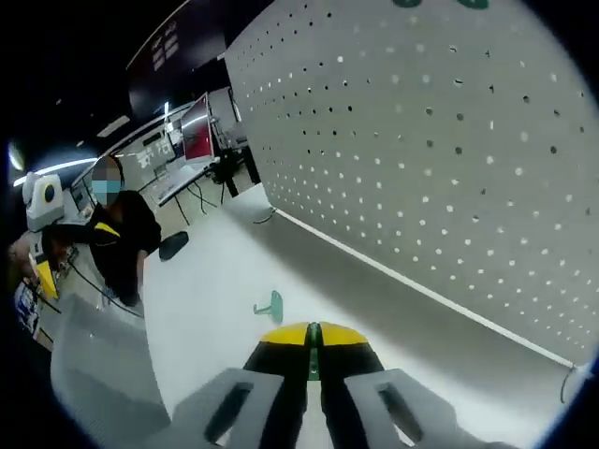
Quick one: the spot at pixel (408,98) nearer the lens than the spot at pixel (194,197)? yes
What distance separates the spot at pixel (160,265) from the camera? Give it in cm. Round it. Number only. 38
I'd like the distance from the camera to the spot at pixel (228,265). Give it in cm. Round it. Number only. 34
Less than 8.8 centimetres from the camera: is that where the spot at pixel (353,180) is? no
Please report the distance between the lens and the spot at pixel (160,166). Give it in cm. Round it. Number only. 448
